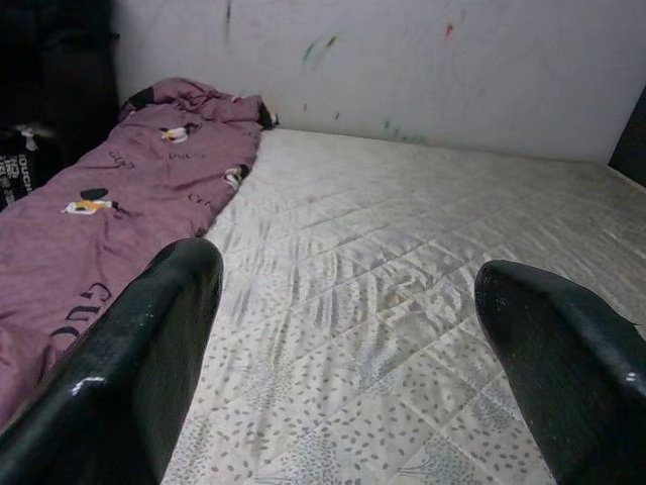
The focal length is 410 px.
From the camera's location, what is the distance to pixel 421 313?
69.5cm

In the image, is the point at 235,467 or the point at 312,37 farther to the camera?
the point at 312,37

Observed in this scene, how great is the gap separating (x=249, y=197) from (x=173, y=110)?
23.16 inches

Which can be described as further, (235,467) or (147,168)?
(147,168)

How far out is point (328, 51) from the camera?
1.420 meters

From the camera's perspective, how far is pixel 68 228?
0.782 metres

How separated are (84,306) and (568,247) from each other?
99.4 cm

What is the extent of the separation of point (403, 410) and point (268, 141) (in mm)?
1058

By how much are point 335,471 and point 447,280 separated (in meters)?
0.440

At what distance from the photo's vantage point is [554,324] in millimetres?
71

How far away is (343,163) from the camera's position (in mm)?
1287

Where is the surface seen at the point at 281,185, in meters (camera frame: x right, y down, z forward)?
(-0.117, -0.147, 1.091)

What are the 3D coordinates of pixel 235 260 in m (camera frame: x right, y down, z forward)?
(-0.168, 0.036, 0.773)

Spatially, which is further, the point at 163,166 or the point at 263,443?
the point at 163,166

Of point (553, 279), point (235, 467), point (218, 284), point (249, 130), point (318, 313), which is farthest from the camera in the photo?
point (249, 130)

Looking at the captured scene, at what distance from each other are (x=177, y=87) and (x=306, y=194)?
72.5 cm

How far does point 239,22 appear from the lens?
138.4cm

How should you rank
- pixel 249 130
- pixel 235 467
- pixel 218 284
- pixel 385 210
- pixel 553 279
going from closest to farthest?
pixel 553 279 < pixel 218 284 < pixel 235 467 < pixel 385 210 < pixel 249 130

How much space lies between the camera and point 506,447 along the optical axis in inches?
19.54

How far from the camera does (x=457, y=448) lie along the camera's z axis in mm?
489

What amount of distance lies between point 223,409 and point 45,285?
36.6 centimetres

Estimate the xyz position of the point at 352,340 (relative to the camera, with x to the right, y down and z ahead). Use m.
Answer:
(0.041, 0.149, 0.625)

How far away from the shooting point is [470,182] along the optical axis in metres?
1.269
